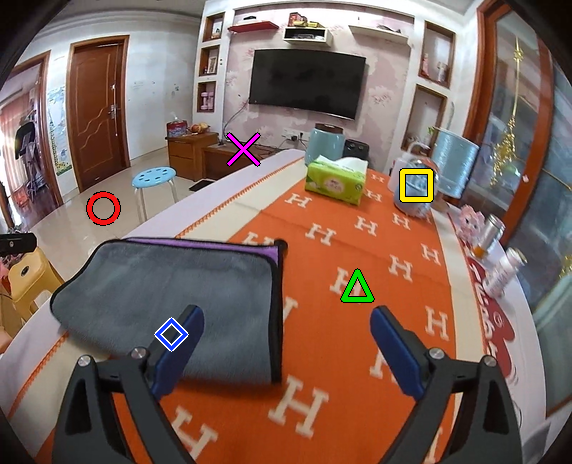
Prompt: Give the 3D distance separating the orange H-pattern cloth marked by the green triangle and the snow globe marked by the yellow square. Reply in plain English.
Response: The segment joining the orange H-pattern cloth marked by the green triangle and the snow globe marked by the yellow square has a length of 13.7 in.

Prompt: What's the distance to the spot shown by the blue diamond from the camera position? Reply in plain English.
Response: In camera coordinates, the spot shown by the blue diamond has a depth of 3.1 in.

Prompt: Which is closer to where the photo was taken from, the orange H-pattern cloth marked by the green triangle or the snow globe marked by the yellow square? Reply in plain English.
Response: Of the orange H-pattern cloth marked by the green triangle and the snow globe marked by the yellow square, the one in front from the camera's view is the orange H-pattern cloth.

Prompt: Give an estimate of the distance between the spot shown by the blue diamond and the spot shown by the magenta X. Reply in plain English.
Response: Going straight from the spot shown by the blue diamond to the spot shown by the magenta X covers 88.8 in.

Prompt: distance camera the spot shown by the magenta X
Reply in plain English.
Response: The depth of the spot shown by the magenta X is 80.8 in.

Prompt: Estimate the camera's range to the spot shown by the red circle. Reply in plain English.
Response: From the lens, the spot shown by the red circle is about 65.3 in away.

